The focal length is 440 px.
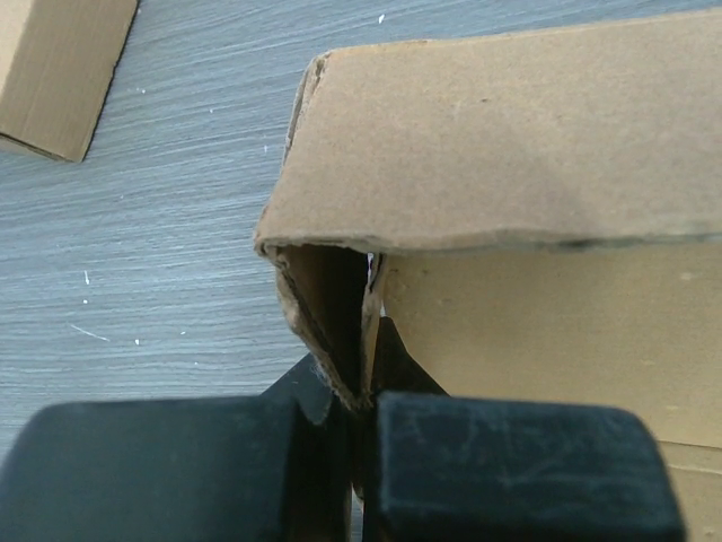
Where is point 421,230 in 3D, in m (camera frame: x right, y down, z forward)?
(0.008, -0.006, 0.063)

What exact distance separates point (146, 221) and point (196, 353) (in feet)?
0.34

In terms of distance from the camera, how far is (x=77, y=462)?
0.104 ft

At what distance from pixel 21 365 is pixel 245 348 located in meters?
0.18

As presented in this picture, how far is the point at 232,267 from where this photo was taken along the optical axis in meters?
0.28

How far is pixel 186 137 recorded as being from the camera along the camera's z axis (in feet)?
1.02

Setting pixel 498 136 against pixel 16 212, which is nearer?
pixel 498 136

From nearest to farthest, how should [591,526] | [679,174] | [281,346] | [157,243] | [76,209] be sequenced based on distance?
[591,526]
[679,174]
[281,346]
[157,243]
[76,209]

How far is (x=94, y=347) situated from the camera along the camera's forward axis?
1.000 feet

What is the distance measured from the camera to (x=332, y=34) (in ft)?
0.96

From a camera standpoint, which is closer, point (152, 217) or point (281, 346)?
point (281, 346)

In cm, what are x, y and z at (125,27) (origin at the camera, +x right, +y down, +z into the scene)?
(-18.4, -19.1, 34.0)

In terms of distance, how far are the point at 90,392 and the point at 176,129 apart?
0.19 m

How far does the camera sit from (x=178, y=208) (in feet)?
1.00

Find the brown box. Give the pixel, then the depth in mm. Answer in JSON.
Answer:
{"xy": [56, 68], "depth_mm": 306}

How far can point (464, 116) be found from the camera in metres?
0.08

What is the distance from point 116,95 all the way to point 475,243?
368mm

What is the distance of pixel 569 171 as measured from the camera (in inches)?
2.58
